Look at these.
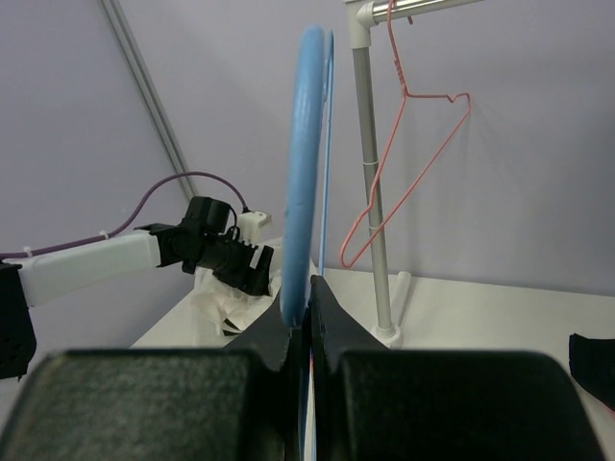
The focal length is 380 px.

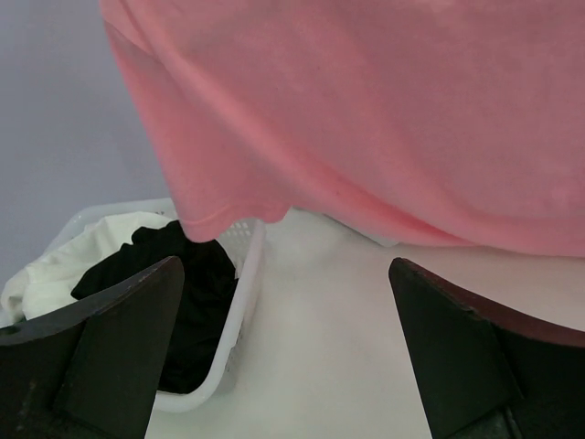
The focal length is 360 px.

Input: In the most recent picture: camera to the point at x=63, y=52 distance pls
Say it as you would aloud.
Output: forty-seven centimetres
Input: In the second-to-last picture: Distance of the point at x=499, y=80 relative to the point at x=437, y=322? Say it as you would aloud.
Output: forty-three centimetres
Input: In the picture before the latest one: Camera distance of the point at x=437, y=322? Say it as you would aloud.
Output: seventy-two centimetres
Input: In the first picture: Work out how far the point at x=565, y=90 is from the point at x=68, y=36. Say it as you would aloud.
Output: ninety-three centimetres
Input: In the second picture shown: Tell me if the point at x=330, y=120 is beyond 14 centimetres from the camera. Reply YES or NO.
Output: YES
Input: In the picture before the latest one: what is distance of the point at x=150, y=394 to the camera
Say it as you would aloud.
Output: three centimetres
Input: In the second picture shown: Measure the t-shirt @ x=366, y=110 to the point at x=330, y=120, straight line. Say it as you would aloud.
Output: three centimetres
